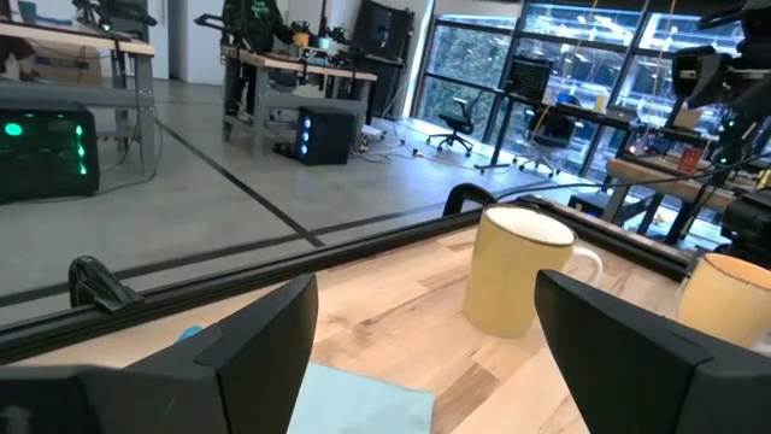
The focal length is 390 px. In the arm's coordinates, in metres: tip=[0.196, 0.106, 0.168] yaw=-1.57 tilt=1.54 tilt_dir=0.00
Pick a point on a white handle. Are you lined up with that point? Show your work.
White handle: at (580, 251)
Spot straight below the gripper: below the picture
Error right in the picture: about 0.208 m
Error up in the picture: about 0.269 m
Picture right, in the arm's axes = (cos(yaw), sin(yaw)) = (cos(-1.57), sin(-1.57)) = (0.001, -1.000)
Picture up, in the arm's axes = (-sin(yaw), cos(yaw)) = (1.000, 0.001)
Move = error right * picture right + error up * picture up = 0.208 * (0.001, -1.000) + 0.269 * (1.000, 0.001) = (0.269, -0.208) m
Goal = tip + move = (0.196, 0.106) + (0.269, -0.208) = (0.465, -0.102) m
Length of the move = sqrt(0.269^2 + (-0.208)^2) = 0.340 m
Lined up (within 0.02 m)? 0.340 >= 0.02, so no
